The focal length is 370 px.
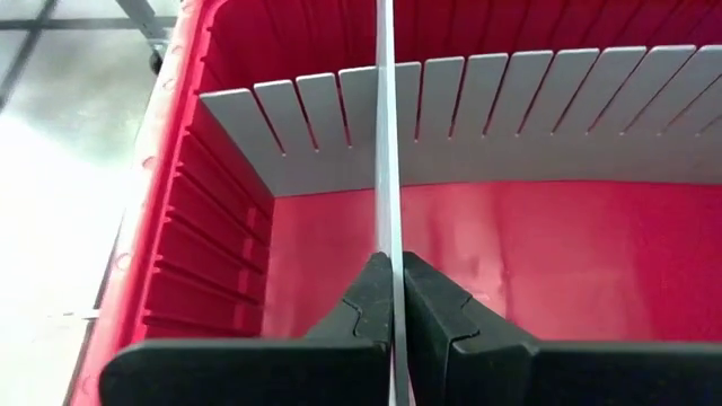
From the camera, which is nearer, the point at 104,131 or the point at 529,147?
the point at 529,147

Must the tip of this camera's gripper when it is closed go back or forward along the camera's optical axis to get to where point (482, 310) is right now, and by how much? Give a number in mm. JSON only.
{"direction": "back", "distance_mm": 42}

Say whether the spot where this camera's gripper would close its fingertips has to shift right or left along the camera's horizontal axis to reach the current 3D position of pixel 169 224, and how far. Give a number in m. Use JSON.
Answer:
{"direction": "left", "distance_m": 0.136}

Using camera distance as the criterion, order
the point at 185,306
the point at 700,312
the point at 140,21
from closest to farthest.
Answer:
1. the point at 185,306
2. the point at 700,312
3. the point at 140,21

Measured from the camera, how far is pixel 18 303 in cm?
127.2

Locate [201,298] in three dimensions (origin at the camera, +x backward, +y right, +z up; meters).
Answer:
(-0.272, -0.122, -0.069)

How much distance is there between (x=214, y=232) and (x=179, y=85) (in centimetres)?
11.3

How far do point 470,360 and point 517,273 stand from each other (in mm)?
361

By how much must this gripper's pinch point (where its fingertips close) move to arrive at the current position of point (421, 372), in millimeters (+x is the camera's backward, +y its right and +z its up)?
(31, 2, -17)

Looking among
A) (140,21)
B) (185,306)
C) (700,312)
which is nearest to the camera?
(185,306)

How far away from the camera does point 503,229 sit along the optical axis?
399mm

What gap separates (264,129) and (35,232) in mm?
1579

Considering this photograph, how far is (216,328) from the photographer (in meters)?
0.283

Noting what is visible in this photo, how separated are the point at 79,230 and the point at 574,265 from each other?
1627 mm

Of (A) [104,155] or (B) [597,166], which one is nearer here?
(B) [597,166]

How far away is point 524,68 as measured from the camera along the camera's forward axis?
28.4cm

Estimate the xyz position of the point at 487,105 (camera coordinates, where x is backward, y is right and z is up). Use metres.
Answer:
(-0.317, 0.108, 0.088)

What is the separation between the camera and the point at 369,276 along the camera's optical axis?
0.086m

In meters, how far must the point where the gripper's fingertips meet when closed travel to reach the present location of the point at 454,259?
0.293

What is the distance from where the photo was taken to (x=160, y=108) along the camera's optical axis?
0.256 meters

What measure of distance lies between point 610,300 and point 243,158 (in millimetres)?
392

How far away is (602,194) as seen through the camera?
0.405 m

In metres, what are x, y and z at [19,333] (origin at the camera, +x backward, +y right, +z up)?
(-1.232, -1.171, -0.433)

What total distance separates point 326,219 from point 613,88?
292mm

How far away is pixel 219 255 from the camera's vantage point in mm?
295

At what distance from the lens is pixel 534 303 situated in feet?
1.201
